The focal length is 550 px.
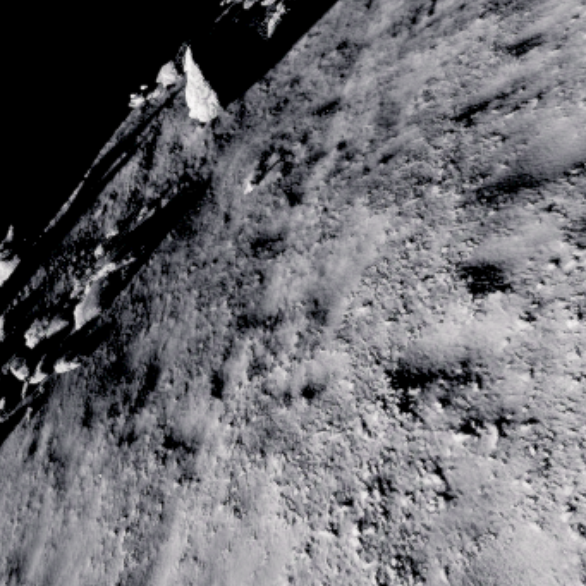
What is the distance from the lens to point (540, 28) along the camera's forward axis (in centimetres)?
765

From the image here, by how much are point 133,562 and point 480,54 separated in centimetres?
827

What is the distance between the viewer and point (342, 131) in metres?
10.9

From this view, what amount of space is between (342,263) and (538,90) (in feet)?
8.97

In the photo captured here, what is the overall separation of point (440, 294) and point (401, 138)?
4.05m

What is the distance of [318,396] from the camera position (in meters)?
5.66

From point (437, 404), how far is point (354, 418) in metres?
0.88

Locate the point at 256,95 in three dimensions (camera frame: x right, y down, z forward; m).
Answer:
(-1.20, -5.79, 17.17)

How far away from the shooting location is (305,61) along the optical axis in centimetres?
1612

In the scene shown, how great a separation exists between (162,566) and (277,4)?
73.0ft

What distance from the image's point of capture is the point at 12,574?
834 centimetres

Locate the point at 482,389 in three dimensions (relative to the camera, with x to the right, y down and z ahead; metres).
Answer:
(1.34, 0.72, 4.13)

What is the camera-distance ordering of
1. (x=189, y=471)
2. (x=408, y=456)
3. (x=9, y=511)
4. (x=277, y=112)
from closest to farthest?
1. (x=408, y=456)
2. (x=189, y=471)
3. (x=9, y=511)
4. (x=277, y=112)

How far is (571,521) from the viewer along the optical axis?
3042 mm

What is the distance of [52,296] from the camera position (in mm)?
17478

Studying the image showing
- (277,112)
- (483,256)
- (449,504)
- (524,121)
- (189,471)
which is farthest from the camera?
(277,112)

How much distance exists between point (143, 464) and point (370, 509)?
182 inches

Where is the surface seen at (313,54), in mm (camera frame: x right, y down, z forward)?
(429, -6373, 15983)

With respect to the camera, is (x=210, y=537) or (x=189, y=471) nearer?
(x=210, y=537)

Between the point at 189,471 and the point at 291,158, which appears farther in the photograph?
the point at 291,158

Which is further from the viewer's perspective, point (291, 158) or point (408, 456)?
point (291, 158)

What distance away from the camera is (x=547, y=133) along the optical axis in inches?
230

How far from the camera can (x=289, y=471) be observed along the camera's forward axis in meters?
5.18
